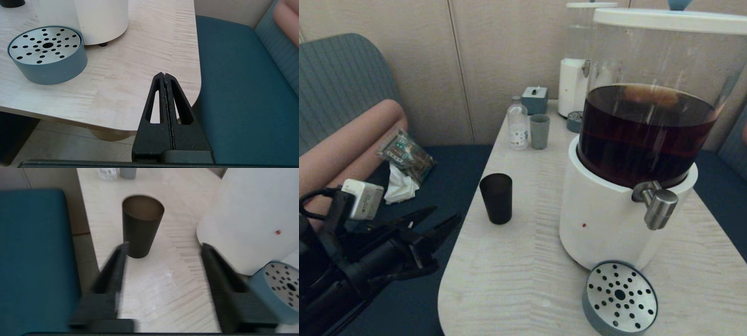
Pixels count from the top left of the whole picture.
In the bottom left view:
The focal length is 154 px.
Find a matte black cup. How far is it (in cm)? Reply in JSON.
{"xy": [141, 225], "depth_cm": 25.9}
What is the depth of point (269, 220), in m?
0.25
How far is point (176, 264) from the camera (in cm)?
35.4
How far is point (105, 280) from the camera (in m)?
0.09
